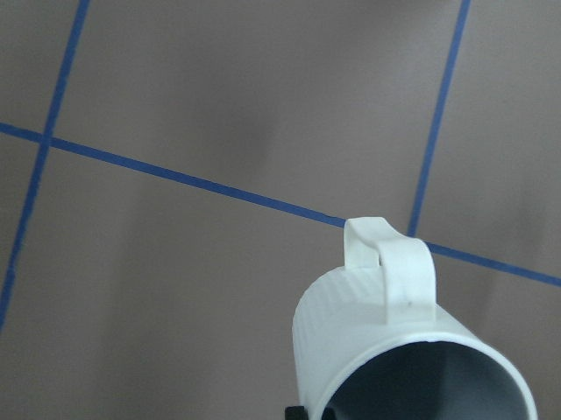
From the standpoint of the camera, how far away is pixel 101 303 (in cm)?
42.5

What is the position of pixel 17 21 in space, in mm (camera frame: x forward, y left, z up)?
(417, 271, 197)

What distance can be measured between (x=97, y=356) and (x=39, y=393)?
0.07 meters

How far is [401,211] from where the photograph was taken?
456 millimetres

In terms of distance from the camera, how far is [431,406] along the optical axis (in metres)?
0.21

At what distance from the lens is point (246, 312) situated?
1.442ft

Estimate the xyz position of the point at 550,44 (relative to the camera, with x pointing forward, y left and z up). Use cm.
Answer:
(47.3, -31.5, 19.7)

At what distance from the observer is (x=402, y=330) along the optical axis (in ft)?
0.50

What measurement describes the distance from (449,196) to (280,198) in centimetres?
19.1

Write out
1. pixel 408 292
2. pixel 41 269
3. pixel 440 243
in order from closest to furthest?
pixel 408 292 < pixel 41 269 < pixel 440 243

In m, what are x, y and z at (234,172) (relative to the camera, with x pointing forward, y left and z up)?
(0.438, 0.050, 0.043)

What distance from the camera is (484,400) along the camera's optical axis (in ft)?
0.60

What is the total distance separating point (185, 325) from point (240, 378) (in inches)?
3.27

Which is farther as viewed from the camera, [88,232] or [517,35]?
[517,35]

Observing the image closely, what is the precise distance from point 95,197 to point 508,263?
463mm

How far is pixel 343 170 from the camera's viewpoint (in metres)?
0.45

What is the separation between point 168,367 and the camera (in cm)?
43.2

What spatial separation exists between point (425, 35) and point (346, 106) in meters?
0.12

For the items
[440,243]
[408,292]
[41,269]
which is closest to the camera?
[408,292]

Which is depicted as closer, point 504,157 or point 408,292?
point 408,292

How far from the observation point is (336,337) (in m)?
0.17

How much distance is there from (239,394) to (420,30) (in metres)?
0.45
